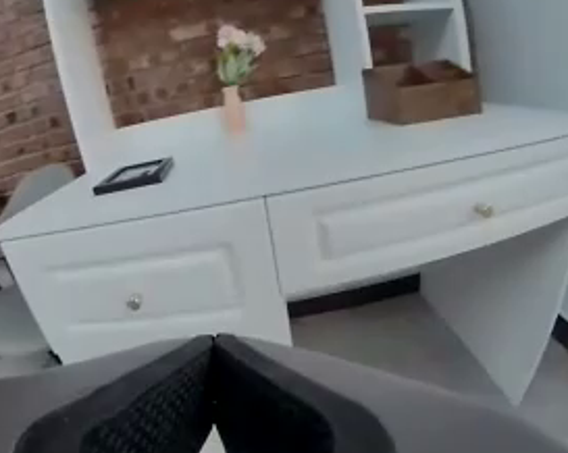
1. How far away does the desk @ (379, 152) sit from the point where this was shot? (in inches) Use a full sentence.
From the lens, the desk @ (379, 152) is about 17.8 inches away.
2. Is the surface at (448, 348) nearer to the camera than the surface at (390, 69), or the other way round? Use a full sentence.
In this photo, of the surface at (390, 69) and the surface at (448, 348), the one closer to the camera is the surface at (390, 69).
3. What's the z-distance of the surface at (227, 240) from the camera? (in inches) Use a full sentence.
The z-distance from the camera to the surface at (227, 240) is 15.3 inches.
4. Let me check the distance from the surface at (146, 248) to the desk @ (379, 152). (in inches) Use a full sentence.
The desk @ (379, 152) lies at a distance from the surface at (146, 248) of about 13.7 inches.
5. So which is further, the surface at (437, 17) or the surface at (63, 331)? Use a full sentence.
Of the surface at (437, 17) and the surface at (63, 331), the one farther from the camera is the surface at (437, 17).
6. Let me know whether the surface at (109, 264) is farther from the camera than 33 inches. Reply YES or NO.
NO
